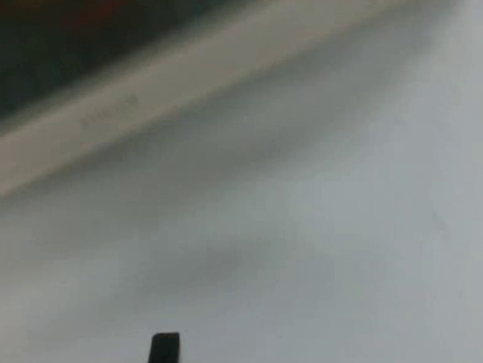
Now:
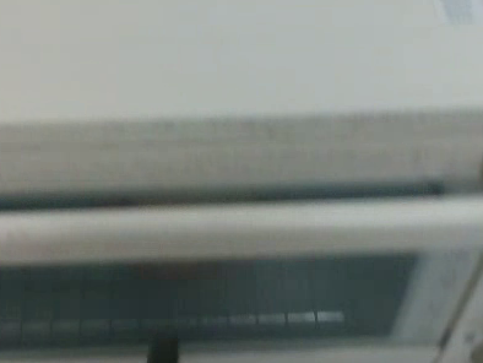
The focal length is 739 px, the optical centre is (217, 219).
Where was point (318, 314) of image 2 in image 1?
out of view
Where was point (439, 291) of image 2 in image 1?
out of view
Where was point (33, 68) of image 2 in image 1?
out of view
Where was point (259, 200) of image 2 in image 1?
out of view
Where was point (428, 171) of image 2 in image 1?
out of view
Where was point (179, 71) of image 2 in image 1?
out of view
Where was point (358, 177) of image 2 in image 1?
out of view
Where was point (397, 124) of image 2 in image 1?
out of view
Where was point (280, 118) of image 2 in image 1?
out of view
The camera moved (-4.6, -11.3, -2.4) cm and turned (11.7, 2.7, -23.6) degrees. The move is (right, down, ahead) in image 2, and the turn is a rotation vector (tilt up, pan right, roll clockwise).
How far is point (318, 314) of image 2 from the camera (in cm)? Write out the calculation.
Same point in image 1: out of view, so can't triangulate
Depth by eye: about 51.2 cm
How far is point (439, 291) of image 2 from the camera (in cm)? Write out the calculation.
Same point in image 1: out of view, so can't triangulate
Depth by eye: about 46.8 cm
